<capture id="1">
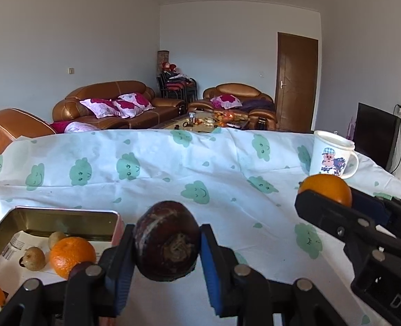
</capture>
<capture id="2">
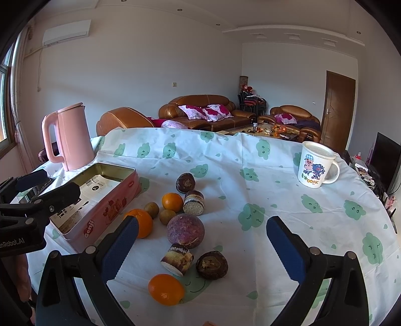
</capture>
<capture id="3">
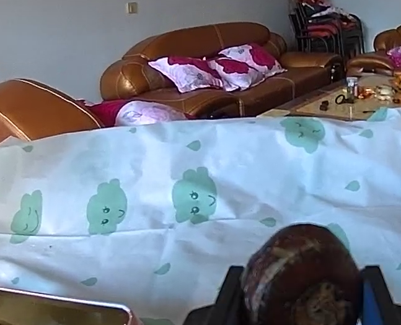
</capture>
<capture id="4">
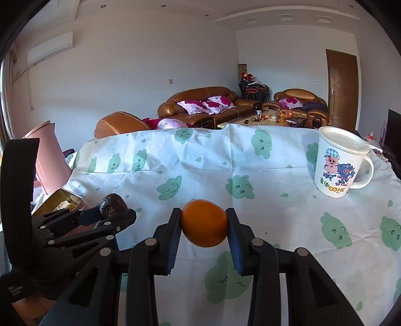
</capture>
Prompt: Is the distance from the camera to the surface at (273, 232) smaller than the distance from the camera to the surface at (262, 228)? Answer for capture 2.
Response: Yep.

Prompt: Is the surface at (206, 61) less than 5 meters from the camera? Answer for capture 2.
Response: Yep.

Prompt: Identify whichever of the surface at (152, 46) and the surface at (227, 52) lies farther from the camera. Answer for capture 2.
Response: surface at (227, 52)

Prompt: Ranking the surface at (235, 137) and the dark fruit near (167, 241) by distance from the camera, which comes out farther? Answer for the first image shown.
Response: surface at (235, 137)

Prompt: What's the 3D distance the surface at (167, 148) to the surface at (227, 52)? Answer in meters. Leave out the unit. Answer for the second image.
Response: 4.29

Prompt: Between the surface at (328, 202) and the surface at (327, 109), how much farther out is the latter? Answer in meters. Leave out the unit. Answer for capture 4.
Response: 2.12

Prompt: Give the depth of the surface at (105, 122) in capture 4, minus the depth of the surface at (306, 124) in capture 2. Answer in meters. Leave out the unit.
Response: -1.56

